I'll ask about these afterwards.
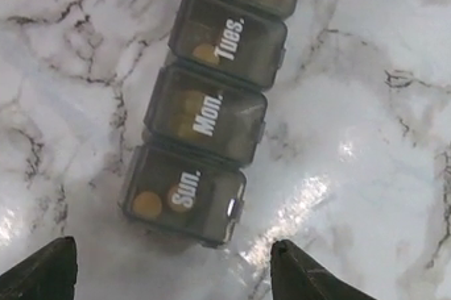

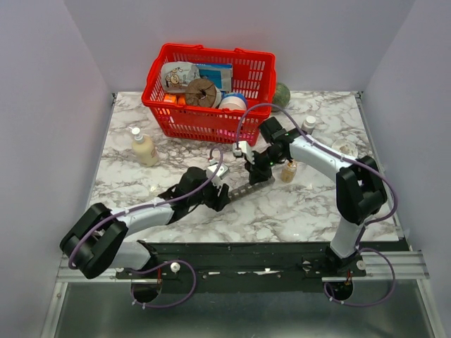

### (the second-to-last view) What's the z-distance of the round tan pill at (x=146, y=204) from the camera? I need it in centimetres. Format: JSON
{"result_cm": 17.0}

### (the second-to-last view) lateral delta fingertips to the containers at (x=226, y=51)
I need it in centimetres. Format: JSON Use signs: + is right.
{"right_cm": 1.7}

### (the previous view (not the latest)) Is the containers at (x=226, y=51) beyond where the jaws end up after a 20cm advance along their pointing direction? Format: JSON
{"result": false}

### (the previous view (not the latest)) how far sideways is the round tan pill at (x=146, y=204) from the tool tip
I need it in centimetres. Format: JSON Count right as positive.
{"right_cm": -0.9}

